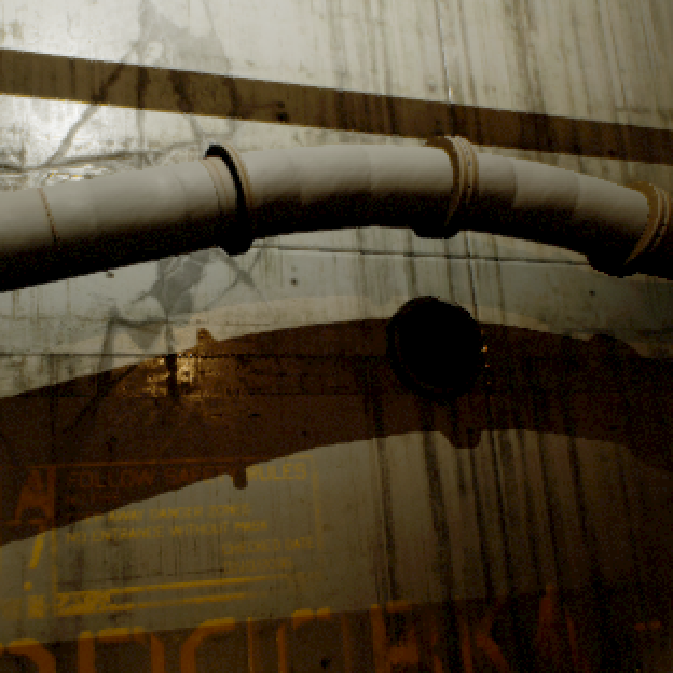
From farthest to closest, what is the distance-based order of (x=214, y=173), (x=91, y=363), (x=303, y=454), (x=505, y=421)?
(x=505, y=421) > (x=303, y=454) > (x=91, y=363) > (x=214, y=173)

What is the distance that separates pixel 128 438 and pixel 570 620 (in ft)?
11.9

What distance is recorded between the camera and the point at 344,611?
471 centimetres

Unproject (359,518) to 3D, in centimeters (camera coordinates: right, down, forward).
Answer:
(14, 132, 494)

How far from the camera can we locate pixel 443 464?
5.34 m

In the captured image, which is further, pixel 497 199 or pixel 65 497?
pixel 497 199

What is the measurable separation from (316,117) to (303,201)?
6.22 ft

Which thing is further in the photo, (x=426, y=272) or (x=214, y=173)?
(x=426, y=272)

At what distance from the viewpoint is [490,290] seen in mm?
5948

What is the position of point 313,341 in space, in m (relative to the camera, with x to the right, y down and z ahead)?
(-0.19, 0.06, 5.17)

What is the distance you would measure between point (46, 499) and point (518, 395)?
146 inches

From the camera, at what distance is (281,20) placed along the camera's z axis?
5825 millimetres

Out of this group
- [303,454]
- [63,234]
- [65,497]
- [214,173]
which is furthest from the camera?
[303,454]

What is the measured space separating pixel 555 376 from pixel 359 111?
8.87 feet

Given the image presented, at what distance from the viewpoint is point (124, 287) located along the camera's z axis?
469cm

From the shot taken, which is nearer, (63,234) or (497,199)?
(63,234)

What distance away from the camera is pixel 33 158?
4.67m

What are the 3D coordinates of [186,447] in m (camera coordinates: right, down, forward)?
(-1.03, 0.77, 4.57)

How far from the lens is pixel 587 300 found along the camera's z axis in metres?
6.33

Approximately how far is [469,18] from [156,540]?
5.29 m

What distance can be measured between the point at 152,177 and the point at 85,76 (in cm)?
186

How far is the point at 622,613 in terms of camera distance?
563cm

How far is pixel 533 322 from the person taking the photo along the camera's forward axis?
238 inches
